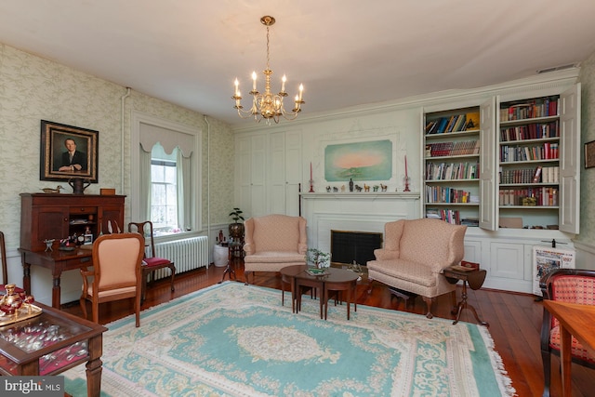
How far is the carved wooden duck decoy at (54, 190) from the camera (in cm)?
320.3
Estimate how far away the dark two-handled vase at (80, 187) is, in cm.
339.8
